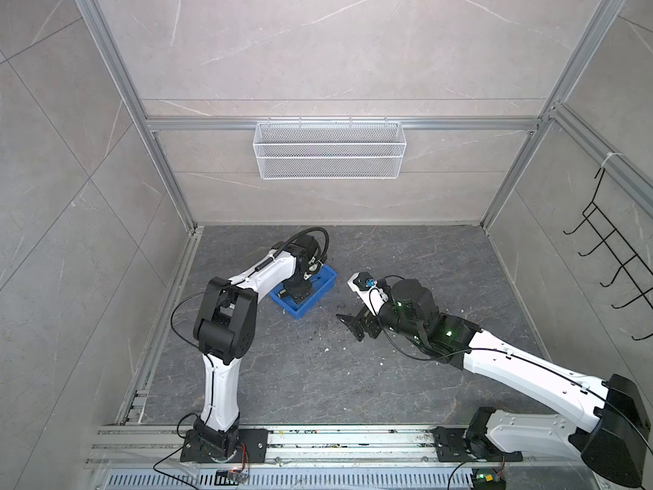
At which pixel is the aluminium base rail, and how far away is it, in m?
(311, 457), 0.740 m
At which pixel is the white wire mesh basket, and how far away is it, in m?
(300, 146), 0.929 m
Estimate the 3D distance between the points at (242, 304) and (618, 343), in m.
0.871
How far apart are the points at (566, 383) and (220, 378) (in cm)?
56.1
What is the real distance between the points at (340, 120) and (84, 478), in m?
1.111
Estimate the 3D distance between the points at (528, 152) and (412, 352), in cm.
73.8
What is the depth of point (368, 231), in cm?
121.6
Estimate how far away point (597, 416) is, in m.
0.409
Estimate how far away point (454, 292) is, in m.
1.043
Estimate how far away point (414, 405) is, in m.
0.811
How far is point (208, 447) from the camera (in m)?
0.683
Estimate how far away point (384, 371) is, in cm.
87.1
